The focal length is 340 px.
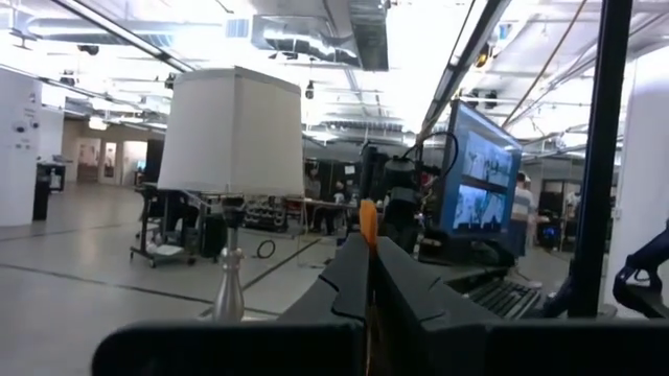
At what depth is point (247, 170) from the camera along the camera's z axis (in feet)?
1.714

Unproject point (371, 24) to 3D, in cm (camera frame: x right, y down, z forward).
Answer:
(33.8, -165.5, 334.3)

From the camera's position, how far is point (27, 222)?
4737 mm

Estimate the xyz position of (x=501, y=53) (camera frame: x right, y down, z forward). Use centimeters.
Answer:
(200.8, -168.8, 412.2)

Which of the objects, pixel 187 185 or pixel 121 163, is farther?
pixel 121 163

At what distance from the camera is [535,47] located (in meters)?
3.876

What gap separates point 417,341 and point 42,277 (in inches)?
166.92

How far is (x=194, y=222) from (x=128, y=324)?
2096 millimetres

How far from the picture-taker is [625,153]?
3580mm

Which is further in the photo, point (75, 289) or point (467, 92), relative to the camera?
point (467, 92)

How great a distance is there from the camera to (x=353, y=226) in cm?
63.2

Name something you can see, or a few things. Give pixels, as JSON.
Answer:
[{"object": "thin brush", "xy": [367, 224]}]

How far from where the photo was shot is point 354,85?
16.270 feet

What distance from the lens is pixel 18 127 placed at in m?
4.527

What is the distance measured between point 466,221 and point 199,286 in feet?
10.009

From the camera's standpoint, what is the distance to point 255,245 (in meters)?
5.056

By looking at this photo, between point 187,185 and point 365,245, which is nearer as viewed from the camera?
point 365,245

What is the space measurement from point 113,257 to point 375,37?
3872mm
